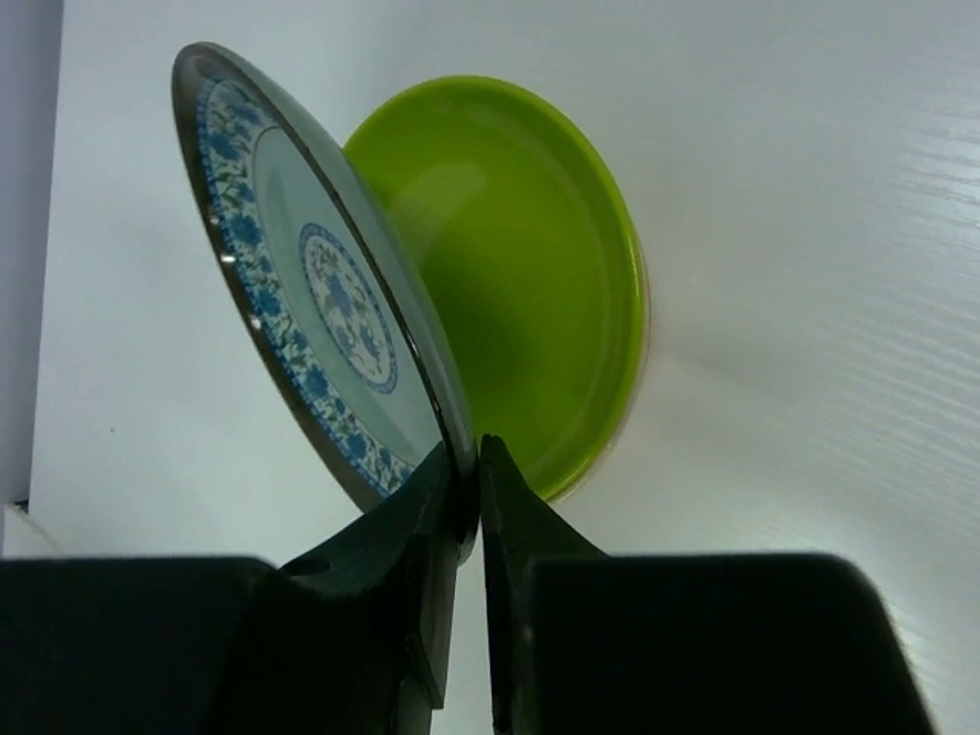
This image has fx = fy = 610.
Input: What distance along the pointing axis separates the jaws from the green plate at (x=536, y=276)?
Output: 8.7 centimeters
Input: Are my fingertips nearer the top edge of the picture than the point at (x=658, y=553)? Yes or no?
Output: Yes
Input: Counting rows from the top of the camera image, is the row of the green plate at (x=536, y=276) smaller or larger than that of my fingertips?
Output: Smaller
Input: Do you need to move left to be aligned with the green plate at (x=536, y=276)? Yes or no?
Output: No
